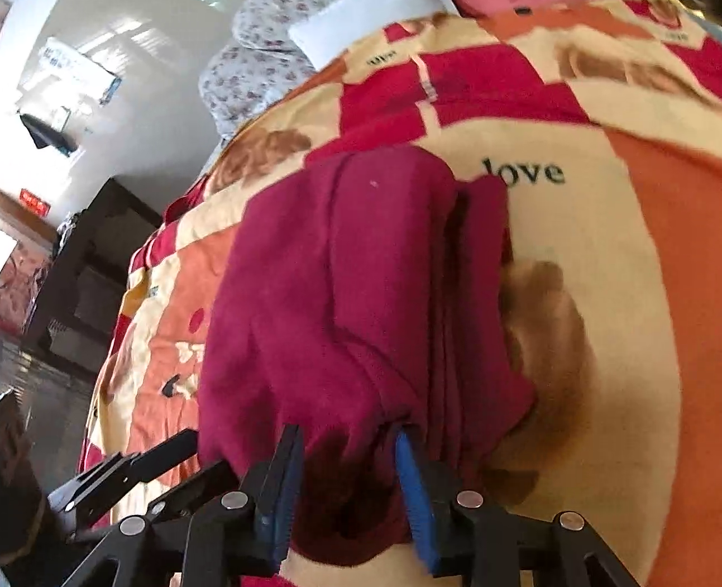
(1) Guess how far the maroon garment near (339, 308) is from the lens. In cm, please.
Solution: 15
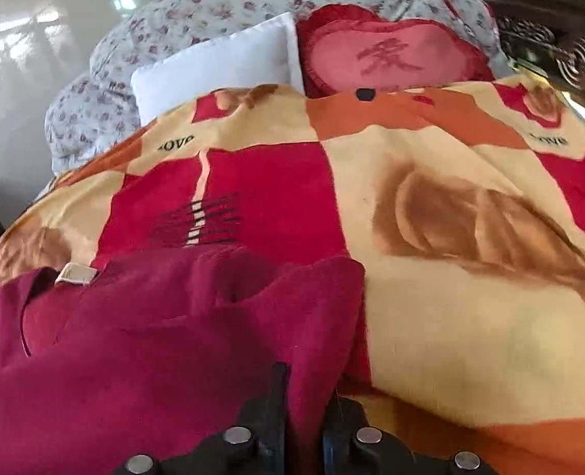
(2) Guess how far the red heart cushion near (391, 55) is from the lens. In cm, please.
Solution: 56
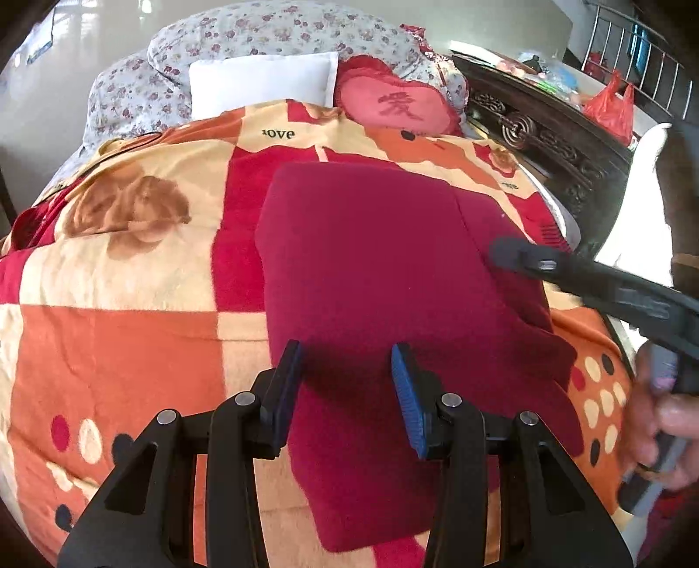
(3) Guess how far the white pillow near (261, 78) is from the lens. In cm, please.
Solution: 50
